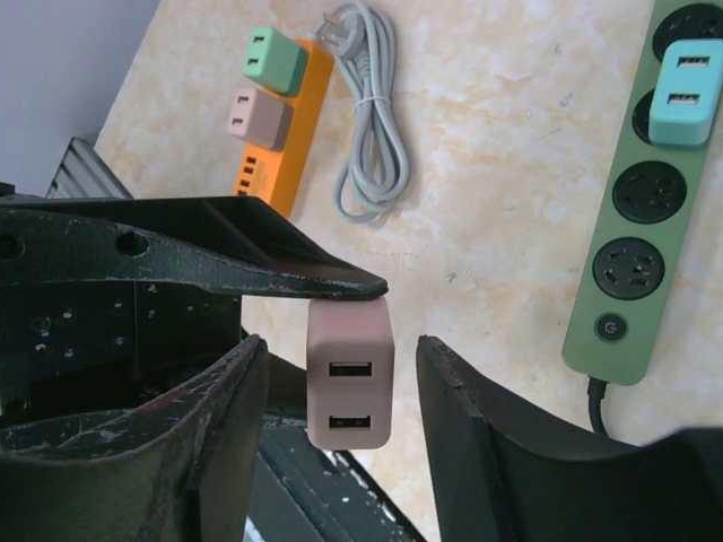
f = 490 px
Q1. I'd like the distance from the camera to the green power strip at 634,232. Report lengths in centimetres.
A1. around 28.0 cm

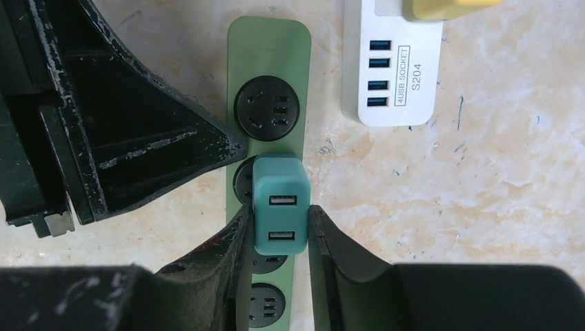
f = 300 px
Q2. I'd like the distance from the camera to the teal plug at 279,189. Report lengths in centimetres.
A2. around 13.4 cm

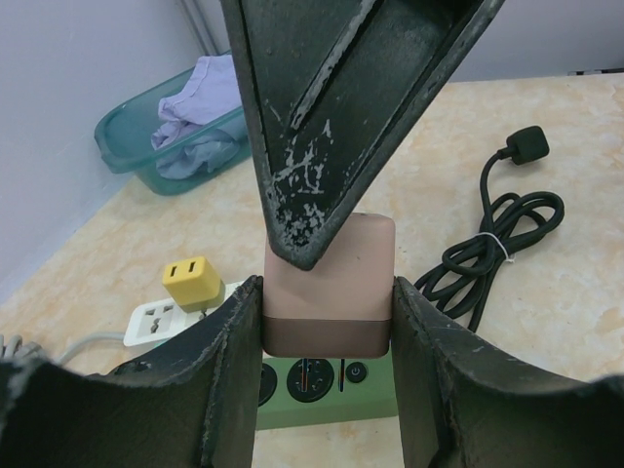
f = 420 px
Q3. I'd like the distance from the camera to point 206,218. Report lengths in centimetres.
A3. around 55.5 cm

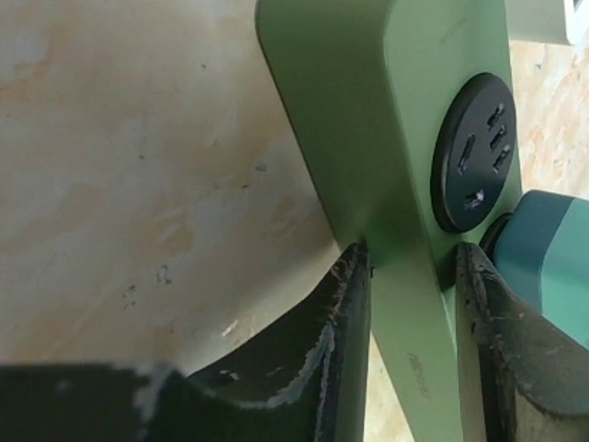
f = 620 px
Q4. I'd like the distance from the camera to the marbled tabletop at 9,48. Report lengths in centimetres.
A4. around 8.8 cm

